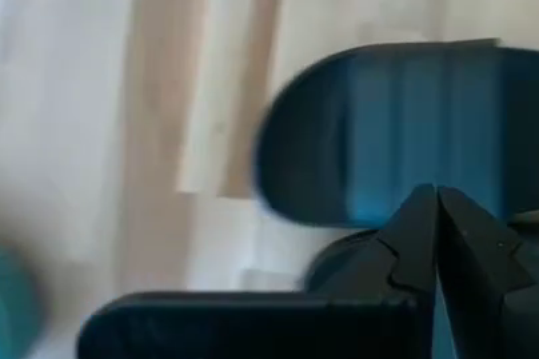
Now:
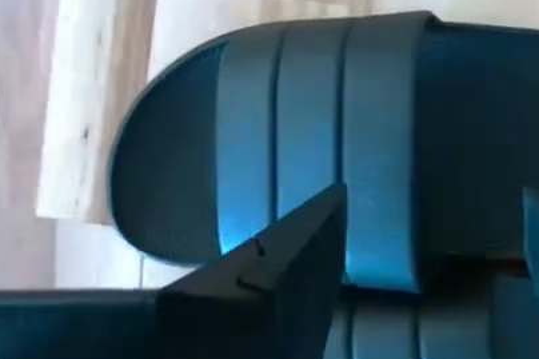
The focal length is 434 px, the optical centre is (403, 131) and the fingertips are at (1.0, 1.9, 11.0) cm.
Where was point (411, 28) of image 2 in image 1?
[493, 52]
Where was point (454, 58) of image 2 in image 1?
[515, 70]
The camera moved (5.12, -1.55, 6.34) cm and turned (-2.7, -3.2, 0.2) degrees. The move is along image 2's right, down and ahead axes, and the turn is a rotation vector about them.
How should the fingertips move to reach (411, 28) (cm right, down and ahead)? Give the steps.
Same point in image 1: (493, 52)
Lens distortion: small
Corrected for the turn = (493, 52) rotated by (2.7, 3.2, -0.2) degrees = (519, 29)
Parallax in x = 519 - 411 = 108 px
Pixels from centre = 519 - 403 = 116 px
Depth = (focal length · move right - pixels from centre · move ahead) / parallax = (434 · 5.12 - 116 · 6.34) / 108 = (2222.08 - 735.44) / 108 = 1486.64 / 108 = 13.8 cm
Right of the camera = (x - centre x) · depth / focal length = (411 - 403) · 13.8 / 434 = 0.3 cm
Down from the camera = (y - centre y) · depth / focal length = (28 - 131) · 13.8 / 434 = -3.3 cm
Offset = (right, down, depth) - fingertips = (0.3, -3.3, 13.8) - (1.0, 1.9, 11.0) = (-0.7, -5.2, 2.8) cm
Between the fingers? no
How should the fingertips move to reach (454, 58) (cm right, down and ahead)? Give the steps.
Same point in image 1: (515, 70)
Lens distortion: small
Corrected for the turn = (515, 70) rotated by (2.7, 3.2, -0.2) degrees = (542, 47)
Parallax in x = 542 - 454 = 88 px
Pixels from centre = 542 - 403 = 139 px
Depth = (focal length · move right - pixels from centre · move ahead) / parallax = (434 · 5.12 - 139 · 6.34) / 88 = (2222.08 - 881.26) / 88 = 1340.82 / 88 = 15.2 cm
Right of the camera = (x - centre x) · depth / focal length = (454 - 403) · 15.2 / 434 = 1.8 cm
Down from the camera = (y - centre y) · depth / focal length = (58 - 131) · 15.2 / 434 = -2.6 cm
Offset = (right, down, depth) - fingertips = (1.8, -2.6, 15.2) - (1.0, 1.9, 11.0) = (0.8, -4.5, 4.2) cm
Between the fingers? no
